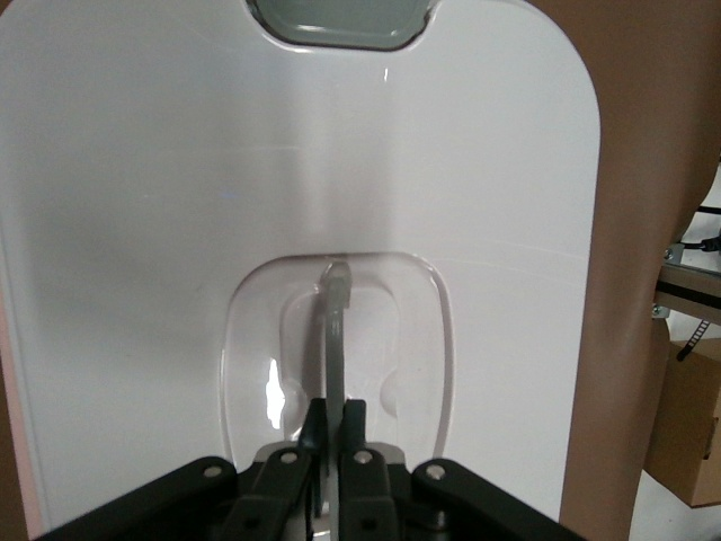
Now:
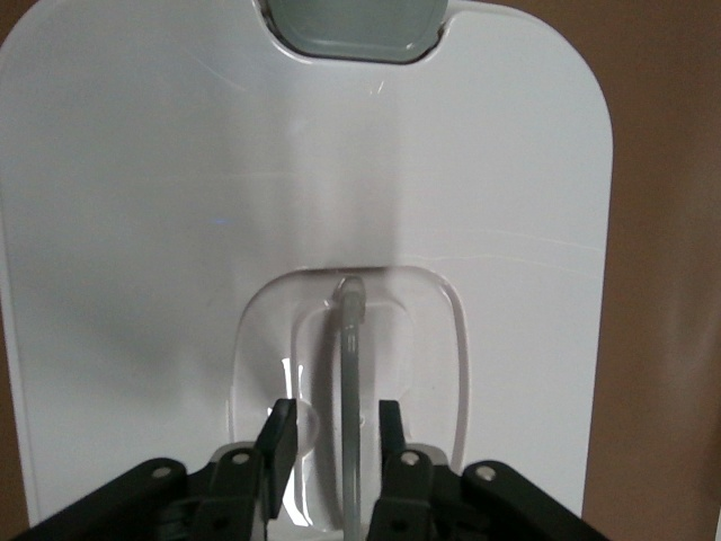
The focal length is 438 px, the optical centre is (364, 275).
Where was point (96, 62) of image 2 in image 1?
[18, 129]
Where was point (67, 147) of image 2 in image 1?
out of view
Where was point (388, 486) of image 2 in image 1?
on the gripper
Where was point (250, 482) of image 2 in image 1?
on the gripper
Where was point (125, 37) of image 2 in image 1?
[41, 108]
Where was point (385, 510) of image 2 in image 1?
on the gripper
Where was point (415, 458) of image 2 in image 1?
on the gripper
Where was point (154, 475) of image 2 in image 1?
on the gripper
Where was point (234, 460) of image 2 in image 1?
on the gripper
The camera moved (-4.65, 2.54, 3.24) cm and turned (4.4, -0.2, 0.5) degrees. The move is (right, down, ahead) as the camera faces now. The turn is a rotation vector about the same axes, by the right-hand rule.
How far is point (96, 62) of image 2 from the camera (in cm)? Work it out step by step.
In image 1: (18, 129)
Lens distortion: small
Without the rotation = (18, 129) rotated by (-4.4, 0.2, -0.5) degrees = (27, 169)
Disparity in y = 169 − 62 = 107 px
Pixels from centre = 169 − 275 = -106 px
Depth = (focal length × move down − pixels from centre × move ahead) / disparity = (438 × 2.54 − (-106) × 3.24) / 107 = (1112.52 − (-343.44)) / 107 = 1455.96 / 107 = 13.6 cm
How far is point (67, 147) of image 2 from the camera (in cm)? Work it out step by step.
In image 1: out of view, so can't triangulate
Estimated depth ≈ 13.8 cm
